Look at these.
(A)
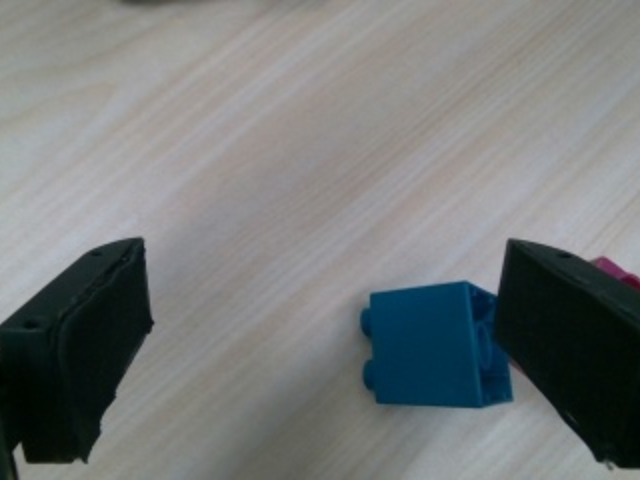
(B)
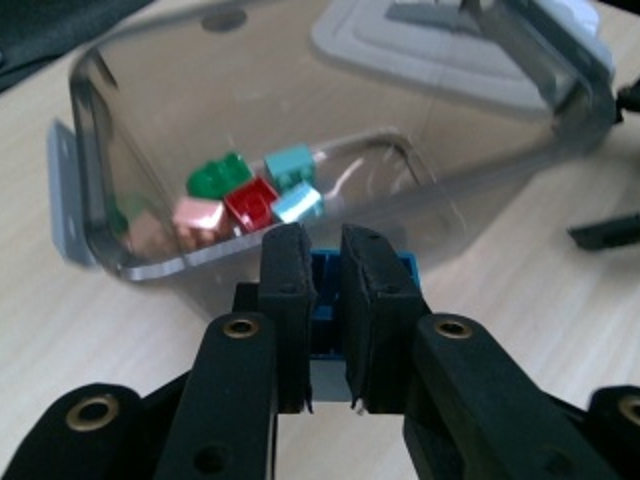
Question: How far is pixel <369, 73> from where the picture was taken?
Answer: 32.2 centimeters.

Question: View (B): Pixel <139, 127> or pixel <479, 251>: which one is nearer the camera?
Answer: Pixel <139, 127>.

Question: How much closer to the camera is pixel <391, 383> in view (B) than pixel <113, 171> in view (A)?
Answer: 6.4 centimeters.

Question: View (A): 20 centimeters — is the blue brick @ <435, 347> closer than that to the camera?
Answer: Yes.

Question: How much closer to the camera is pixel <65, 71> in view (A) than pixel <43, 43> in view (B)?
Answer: 124.8 centimeters.

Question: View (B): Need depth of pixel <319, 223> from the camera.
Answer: 16.9 centimeters.

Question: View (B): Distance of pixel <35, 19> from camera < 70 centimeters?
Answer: No.

